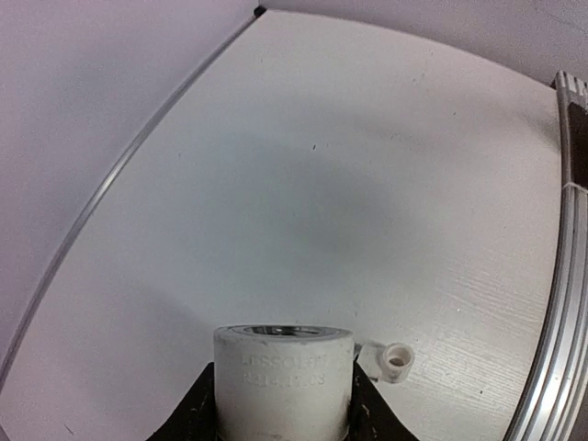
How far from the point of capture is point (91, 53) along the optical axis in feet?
1.312

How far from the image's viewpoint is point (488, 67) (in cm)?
49.2

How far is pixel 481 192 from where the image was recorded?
38.5cm

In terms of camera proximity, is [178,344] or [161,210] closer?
[178,344]

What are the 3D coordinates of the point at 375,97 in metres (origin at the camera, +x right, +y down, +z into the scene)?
(0.150, -0.198, 0.488)

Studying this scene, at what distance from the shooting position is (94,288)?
0.420 meters

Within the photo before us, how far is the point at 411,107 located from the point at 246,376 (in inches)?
19.95

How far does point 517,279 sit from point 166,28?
28.39 inches

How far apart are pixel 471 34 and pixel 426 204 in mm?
426

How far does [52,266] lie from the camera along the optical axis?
45.3 centimetres

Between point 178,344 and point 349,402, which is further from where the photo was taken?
point 178,344

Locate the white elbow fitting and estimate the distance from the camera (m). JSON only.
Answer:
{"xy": [283, 379], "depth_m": 0.061}

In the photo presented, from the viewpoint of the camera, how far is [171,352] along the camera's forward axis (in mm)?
361

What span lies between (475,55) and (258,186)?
20.65 inches

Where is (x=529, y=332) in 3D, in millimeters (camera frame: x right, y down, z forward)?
(308, 148, 294)

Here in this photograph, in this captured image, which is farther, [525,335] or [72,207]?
[72,207]

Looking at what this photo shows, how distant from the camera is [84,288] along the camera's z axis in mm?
422

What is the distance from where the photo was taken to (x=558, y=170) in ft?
1.237
